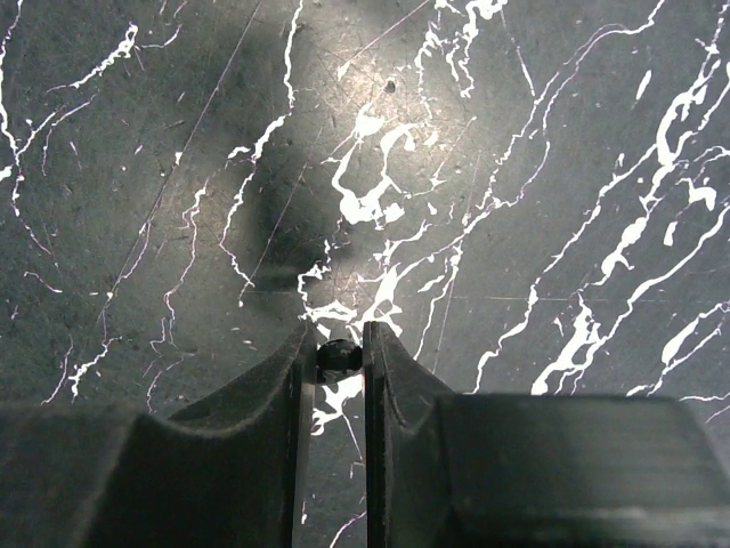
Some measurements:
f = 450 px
Input: Pixel (x=544, y=134) closer than 9 centimeters to the lens?
Output: No.
Input: How far is pixel (x=381, y=90) to pixel (x=92, y=272), in centimeters? Answer in a sentence.
Output: My estimate is 12.3 centimeters.
Input: What depth would a depth sensor at the camera report for pixel (x=92, y=272), in centimeters? Answer in a sentence.
Output: I'd estimate 16.3 centimeters.
Input: Which is more close to camera, pixel (x=381, y=90) or pixel (x=418, y=232)? Answer in a sentence.
Output: Pixel (x=381, y=90) is closest.
Input: Depth estimate for pixel (x=343, y=419), please. In centimeters, please. Tell me briefly.
Output: Around 21.1 centimeters.
Input: Estimate the camera's range to pixel (x=153, y=115). In centimeters, please. Answer in a sentence.
Output: Its depth is about 14.6 centimeters.
Input: What distance is pixel (x=234, y=41) from the camera at, in centimeters? Answer in a sentence.
Output: Pixel (x=234, y=41) sits about 14.1 centimeters away.
